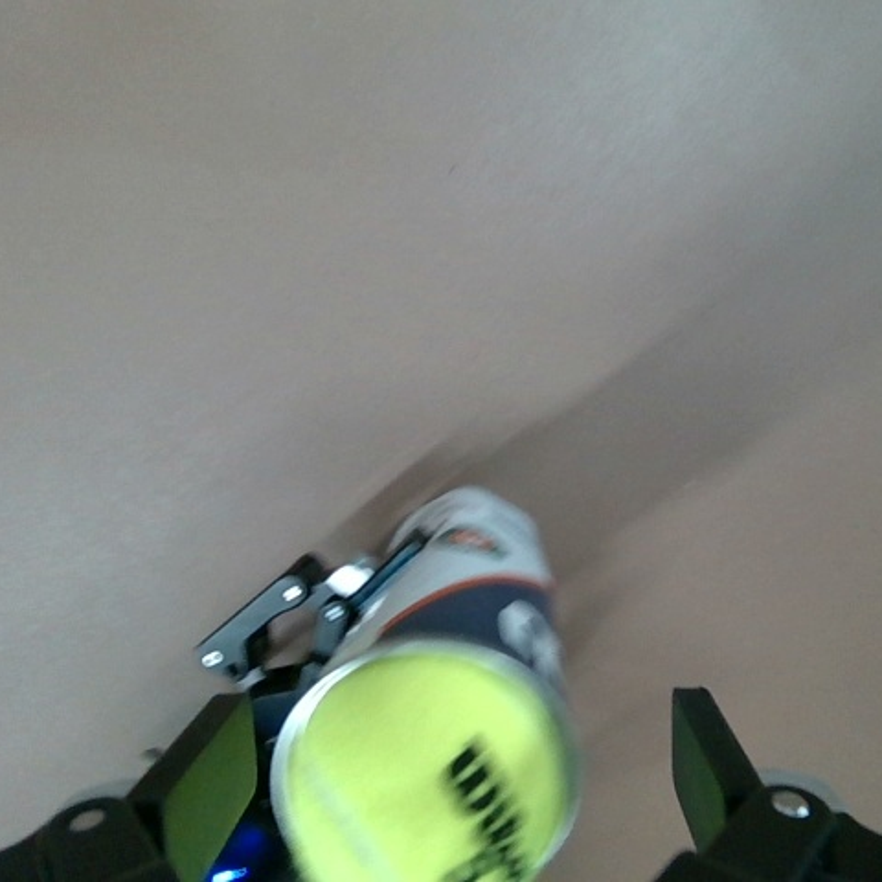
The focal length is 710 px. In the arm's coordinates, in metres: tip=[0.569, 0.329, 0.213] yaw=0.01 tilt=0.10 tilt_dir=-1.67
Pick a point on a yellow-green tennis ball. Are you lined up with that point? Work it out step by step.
Yellow-green tennis ball: pixel (423, 770)
Spot straight below the gripper: (468, 666)
Offset right in the picture ~ -0.011 m
Offset up in the picture ~ -0.024 m
Picture right, in the arm's axes = (cos(yaw), sin(yaw)) = (cos(0.01), sin(0.01)) = (1.000, 0.010)
Picture up, in the arm's axes = (-sin(yaw), cos(yaw)) = (-0.010, 1.000)
Move = offset right * picture right + offset up * picture up = -0.011 * (1.000, 0.010) + (-0.024) * (-0.010, 1.000) = (-0.011, -0.024) m
Target = tip + move = (0.569, 0.329) + (-0.011, -0.024) = (0.558, 0.305) m
Distance to move = sqrt((-0.011)**2 + (-0.024)**2) = 0.026 m
Lined up (within 0.02 m)? 0.026 >= 0.02, so no
